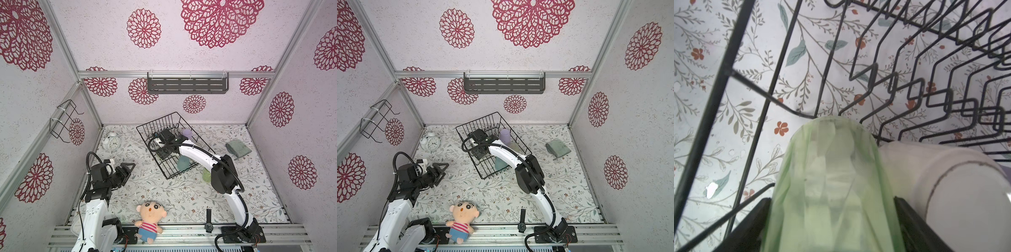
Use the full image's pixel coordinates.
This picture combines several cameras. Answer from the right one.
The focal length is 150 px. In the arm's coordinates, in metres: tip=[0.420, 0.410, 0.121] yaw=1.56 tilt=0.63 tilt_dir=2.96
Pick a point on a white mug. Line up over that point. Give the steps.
White mug: pixel (959, 192)
Spot straight below the gripper: (822, 176)
Gap right in the image ≈ 0.076 m
Gap up in the image ≈ 0.008 m (measured parallel to the ground, though from here the point appears below the landing spot)
Image right, in the arm's axes = (cos(yaw), sin(yaw)) = (cos(1.56), sin(1.56)) = (0.011, 1.000)
Image up, in the arm's axes = (-sin(yaw), cos(yaw)) = (-1.000, 0.011)
Move = gap right · image right + gap up · image up = 0.076 · (0.011, 1.000) + 0.008 · (-1.000, 0.011) = (-0.007, 0.076) m
Target = tip + move = (0.420, 0.410) + (-0.007, 0.076) = (0.413, 0.486) m
Length of the move = √((-0.007)² + 0.076²) = 0.076 m
Lined up before the move (within 0.02 m)? 0.076 ≥ 0.02, so no
